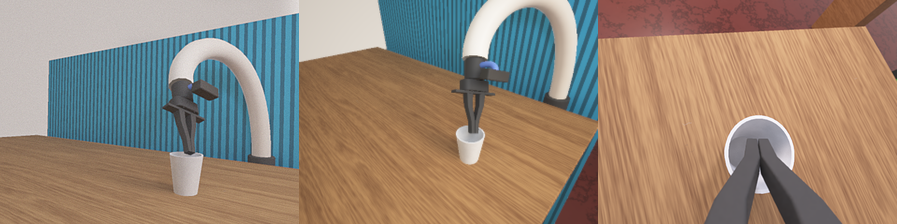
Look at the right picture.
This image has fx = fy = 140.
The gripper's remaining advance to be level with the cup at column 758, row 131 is 4.8 cm.
